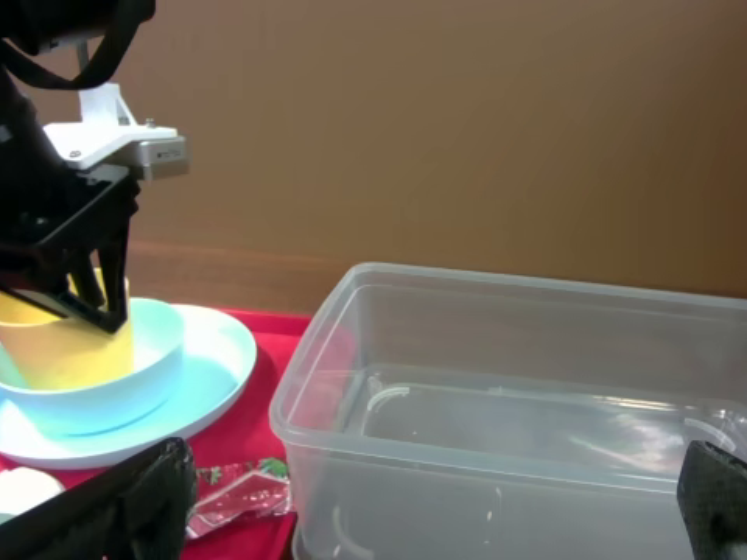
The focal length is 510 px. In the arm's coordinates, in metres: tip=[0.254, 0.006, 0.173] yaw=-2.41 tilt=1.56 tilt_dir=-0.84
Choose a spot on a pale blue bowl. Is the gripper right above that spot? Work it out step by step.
Pale blue bowl: at (94, 409)
Where the gripper would land: below the image
Gap right in the image ≈ -0.200 m
Gap up in the image ≈ 0.169 m
Image right, in the arm's axes = (cos(yaw), sin(yaw)) = (cos(-2.41), sin(-2.41)) = (-0.744, -0.668)
Image up, in the arm's axes = (-sin(yaw), cos(yaw)) = (0.668, -0.744)
Move = gap right × image right + gap up × image up = -0.200 × (-0.744, -0.668) + 0.169 × (0.668, -0.744) = (0.262, 0.008) m
New position = tip + move = (0.254, 0.006) + (0.262, 0.008) = (0.516, 0.014) m
Distance to move = √(0.262² + 0.008²) = 0.262 m
Lined up (within 0.02 m)? 0.262 ≥ 0.02, so no
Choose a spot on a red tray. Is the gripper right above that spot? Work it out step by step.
Red tray: at (240, 441)
Where the gripper would land: below the image
Gap right in the image ≈ -0.119 m
Gap up in the image ≈ 0.185 m
Image right, in the arm's axes = (cos(yaw), sin(yaw)) = (cos(-2.41), sin(-2.41)) = (-0.744, -0.668)
Image up, in the arm's axes = (-sin(yaw), cos(yaw)) = (0.668, -0.744)
Move = gap right × image right + gap up × image up = -0.119 × (-0.744, -0.668) + 0.185 × (0.668, -0.744) = (0.212, -0.058) m
New position = tip + move = (0.254, 0.006) + (0.212, -0.058) = (0.466, -0.052) m
Distance to move = √(0.212² + (-0.058)²) = 0.220 m
Lined up (within 0.02 m)? 0.220 ≥ 0.02, so no
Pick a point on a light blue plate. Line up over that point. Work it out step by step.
Light blue plate: at (218, 343)
Where the gripper would land: below the image
Gap right in the image ≈ -0.173 m
Gap up in the image ≈ 0.285 m
Image right, in the arm's axes = (cos(yaw), sin(yaw)) = (cos(-2.41), sin(-2.41)) = (-0.744, -0.668)
Image up, in the arm's axes = (-sin(yaw), cos(yaw)) = (0.668, -0.744)
Move = gap right × image right + gap up × image up = -0.173 × (-0.744, -0.668) + 0.285 × (0.668, -0.744) = (0.319, -0.096) m
New position = tip + move = (0.254, 0.006) + (0.319, -0.096) = (0.573, -0.090) m
Distance to move = √(0.319² + (-0.096)²) = 0.333 m
Lined up to begin with (within 0.02 m)? 0.333 ≥ 0.02, so no
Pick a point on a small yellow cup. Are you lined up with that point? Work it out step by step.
Small yellow cup: at (66, 355)
Where the gripper would land: below the image
Gap right in the image ≈ -0.229 m
Gap up in the image ≈ 0.194 m
Image right, in the arm's axes = (cos(yaw), sin(yaw)) = (cos(-2.41), sin(-2.41)) = (-0.744, -0.668)
Image up, in the arm's axes = (-sin(yaw), cos(yaw)) = (0.668, -0.744)
Move = gap right × image right + gap up × image up = -0.229 × (-0.744, -0.668) + 0.194 × (0.668, -0.744) = (0.300, 0.009) m
New position = tip + move = (0.254, 0.006) + (0.300, 0.009) = (0.554, 0.015) m
Distance to move = √(0.300² + 0.009²) = 0.300 m
Lined up (within 0.02 m)? 0.300 ≥ 0.02, so no
